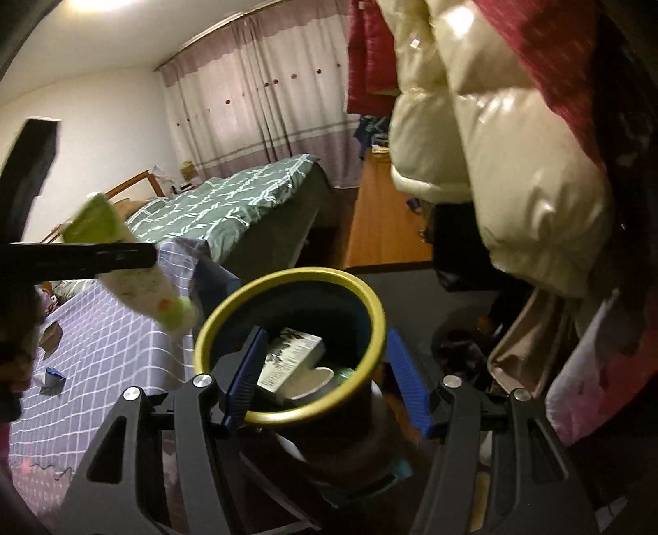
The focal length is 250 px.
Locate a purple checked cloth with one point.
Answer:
[103,350]

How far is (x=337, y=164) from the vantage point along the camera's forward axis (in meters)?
2.72

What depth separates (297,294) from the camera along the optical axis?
382 millimetres

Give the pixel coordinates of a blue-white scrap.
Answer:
[53,377]

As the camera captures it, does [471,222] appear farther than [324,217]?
No

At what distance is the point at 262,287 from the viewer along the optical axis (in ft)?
1.22

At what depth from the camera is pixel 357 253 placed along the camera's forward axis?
62.1cm

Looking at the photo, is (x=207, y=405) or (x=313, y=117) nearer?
(x=207, y=405)

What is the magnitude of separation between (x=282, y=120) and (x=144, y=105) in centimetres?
203.2

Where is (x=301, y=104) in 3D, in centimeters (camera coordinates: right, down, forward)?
(-29.0, -185.5, 240.2)

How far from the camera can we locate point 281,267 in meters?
1.25

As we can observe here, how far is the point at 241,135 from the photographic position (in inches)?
106.18

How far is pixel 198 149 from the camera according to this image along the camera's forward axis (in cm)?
283.5

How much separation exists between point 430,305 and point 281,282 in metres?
0.39

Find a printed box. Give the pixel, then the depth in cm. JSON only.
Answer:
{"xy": [288, 354], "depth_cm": 35.2}

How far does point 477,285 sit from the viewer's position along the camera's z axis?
1.025 feet

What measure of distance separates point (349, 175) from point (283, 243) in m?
1.80

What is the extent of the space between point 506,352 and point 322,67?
2989 mm

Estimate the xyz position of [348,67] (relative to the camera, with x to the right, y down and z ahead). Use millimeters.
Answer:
(45, -428, 410)

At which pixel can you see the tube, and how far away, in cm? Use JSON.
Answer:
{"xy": [135, 284], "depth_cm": 15.4}

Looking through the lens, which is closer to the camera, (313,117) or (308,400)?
(308,400)
